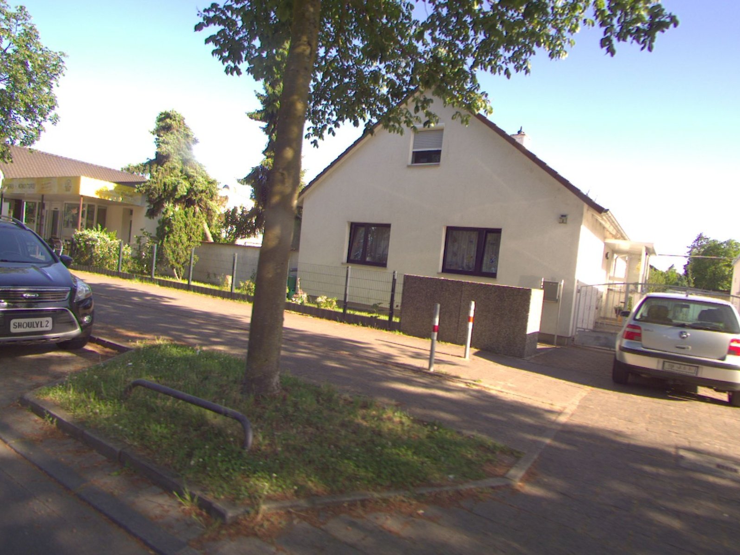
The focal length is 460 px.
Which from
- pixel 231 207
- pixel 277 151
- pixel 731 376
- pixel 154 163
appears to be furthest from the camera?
pixel 231 207

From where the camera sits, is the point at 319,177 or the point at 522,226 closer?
the point at 522,226

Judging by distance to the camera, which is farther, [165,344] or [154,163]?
[154,163]

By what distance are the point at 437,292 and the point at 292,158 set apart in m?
5.58

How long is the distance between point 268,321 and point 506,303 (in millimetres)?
5482

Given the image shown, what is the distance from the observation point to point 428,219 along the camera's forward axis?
1260 cm

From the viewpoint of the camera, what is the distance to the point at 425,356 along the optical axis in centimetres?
753

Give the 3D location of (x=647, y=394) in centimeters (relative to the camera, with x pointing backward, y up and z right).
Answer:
(-638, -162, 401)

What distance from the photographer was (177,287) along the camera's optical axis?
1443cm

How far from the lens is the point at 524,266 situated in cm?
1105

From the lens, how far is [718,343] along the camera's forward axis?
19.2 ft

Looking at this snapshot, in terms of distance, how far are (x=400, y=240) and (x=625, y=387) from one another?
743 cm

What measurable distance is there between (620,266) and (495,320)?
11.8 metres

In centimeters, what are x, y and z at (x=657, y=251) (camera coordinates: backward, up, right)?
(-1442, 81, 936)

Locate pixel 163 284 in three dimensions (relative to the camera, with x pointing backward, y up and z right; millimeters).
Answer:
(-14874, -234, -6550)

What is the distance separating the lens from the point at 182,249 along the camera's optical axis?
1683cm

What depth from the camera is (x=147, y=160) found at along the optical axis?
18.4 m

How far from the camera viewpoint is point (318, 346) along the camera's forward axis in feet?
25.1

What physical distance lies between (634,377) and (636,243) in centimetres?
751

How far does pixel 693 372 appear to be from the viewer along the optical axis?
588cm

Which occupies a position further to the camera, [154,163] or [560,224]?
[154,163]

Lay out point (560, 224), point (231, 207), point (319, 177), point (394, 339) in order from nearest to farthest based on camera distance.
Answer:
point (394, 339) → point (560, 224) → point (319, 177) → point (231, 207)

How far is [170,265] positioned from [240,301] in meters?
5.93
